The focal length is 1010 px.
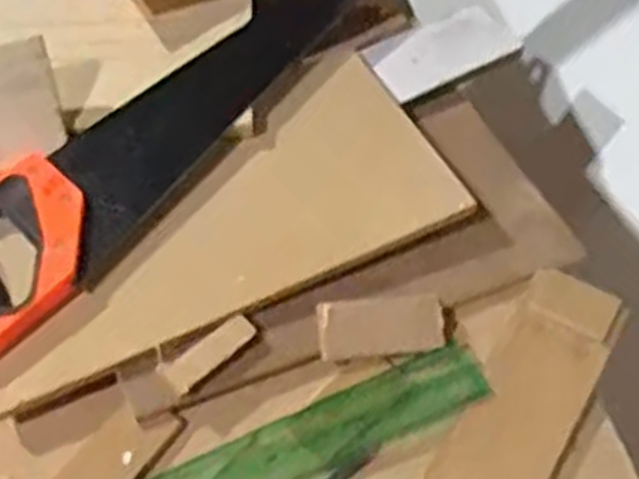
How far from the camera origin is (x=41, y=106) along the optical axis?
803 mm

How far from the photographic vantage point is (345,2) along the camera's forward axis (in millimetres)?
915

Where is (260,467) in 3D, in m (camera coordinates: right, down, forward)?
(-0.042, 0.157, 0.711)

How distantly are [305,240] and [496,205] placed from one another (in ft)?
0.592

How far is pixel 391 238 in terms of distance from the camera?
0.782 m

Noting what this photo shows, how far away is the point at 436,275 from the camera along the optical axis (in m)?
0.810

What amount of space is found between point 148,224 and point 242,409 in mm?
162

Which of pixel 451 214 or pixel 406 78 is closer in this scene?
pixel 451 214

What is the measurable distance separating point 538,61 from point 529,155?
131 millimetres

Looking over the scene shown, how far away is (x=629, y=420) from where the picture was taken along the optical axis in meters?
1.155

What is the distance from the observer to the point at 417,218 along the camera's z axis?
784mm

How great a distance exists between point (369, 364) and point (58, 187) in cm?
27.3

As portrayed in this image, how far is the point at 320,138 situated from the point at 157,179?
0.138 m

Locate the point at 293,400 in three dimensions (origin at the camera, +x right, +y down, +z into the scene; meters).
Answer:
(-0.020, 0.115, 0.739)

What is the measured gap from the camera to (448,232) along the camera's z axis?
0.816 m

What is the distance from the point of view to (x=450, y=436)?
0.724 m

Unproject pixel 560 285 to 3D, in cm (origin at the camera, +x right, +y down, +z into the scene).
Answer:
(18.3, 3.4, 79.5)

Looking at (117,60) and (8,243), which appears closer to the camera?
(8,243)

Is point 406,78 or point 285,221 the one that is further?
point 406,78

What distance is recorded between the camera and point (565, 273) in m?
0.800

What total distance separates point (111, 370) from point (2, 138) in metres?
0.228
